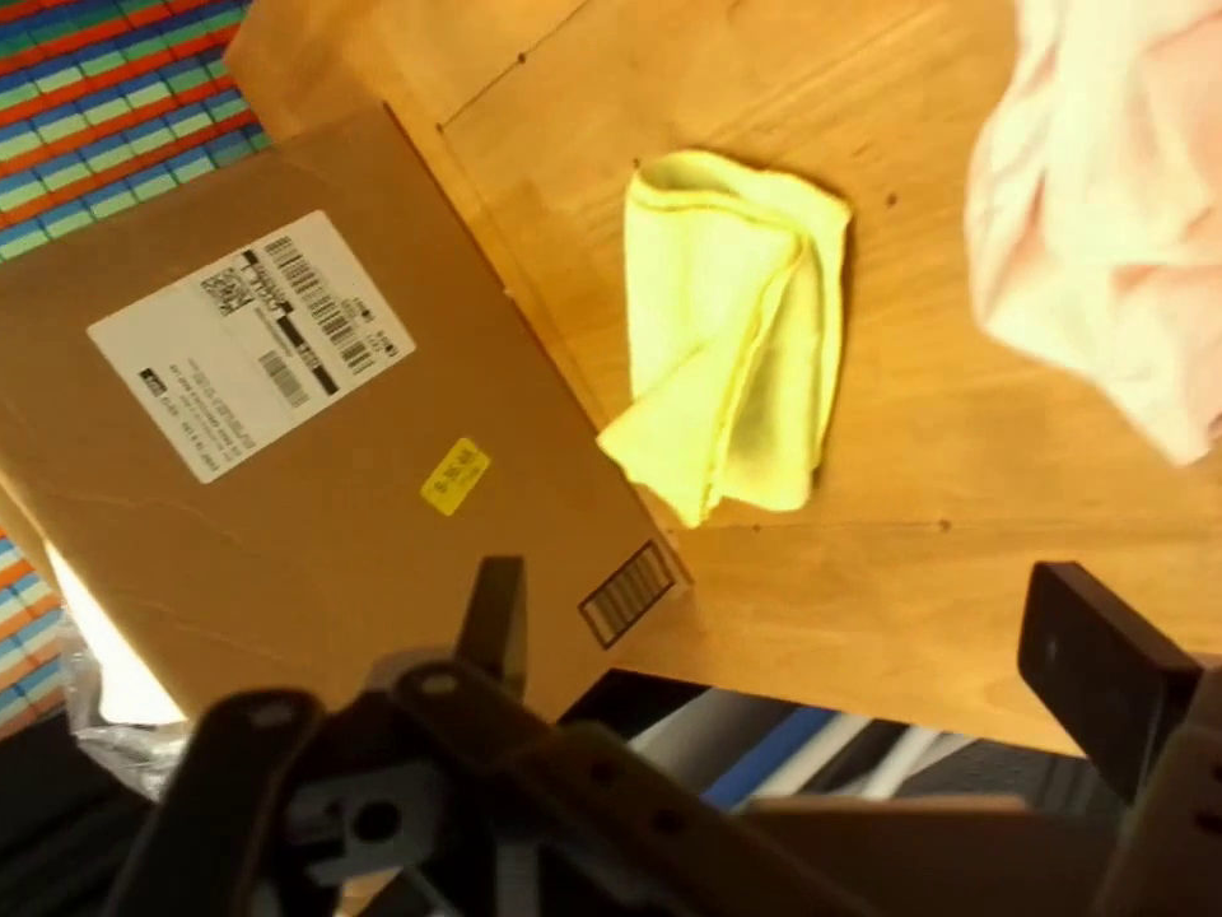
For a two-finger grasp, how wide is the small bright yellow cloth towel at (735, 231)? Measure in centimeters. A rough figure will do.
11 cm

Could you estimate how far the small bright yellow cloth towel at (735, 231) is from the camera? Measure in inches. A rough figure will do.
17 in

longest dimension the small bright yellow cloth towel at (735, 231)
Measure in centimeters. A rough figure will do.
17 cm

